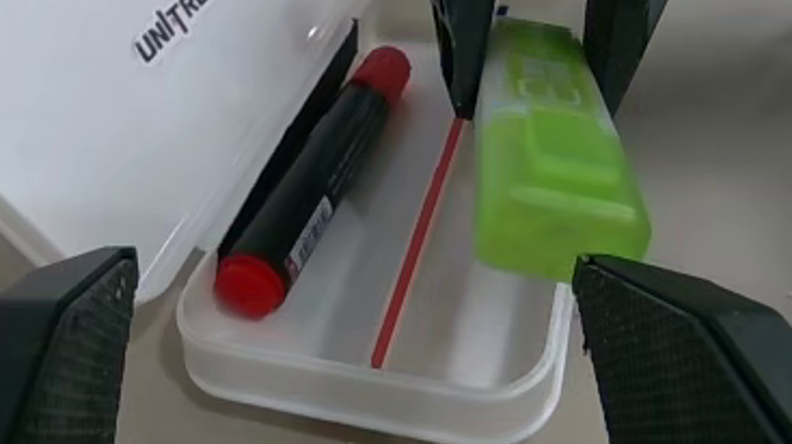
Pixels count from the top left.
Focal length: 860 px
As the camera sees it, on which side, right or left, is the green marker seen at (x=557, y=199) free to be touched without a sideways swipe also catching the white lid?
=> right
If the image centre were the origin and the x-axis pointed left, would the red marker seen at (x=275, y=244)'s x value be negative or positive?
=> positive
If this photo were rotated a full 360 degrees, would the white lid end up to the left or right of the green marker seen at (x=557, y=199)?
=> left
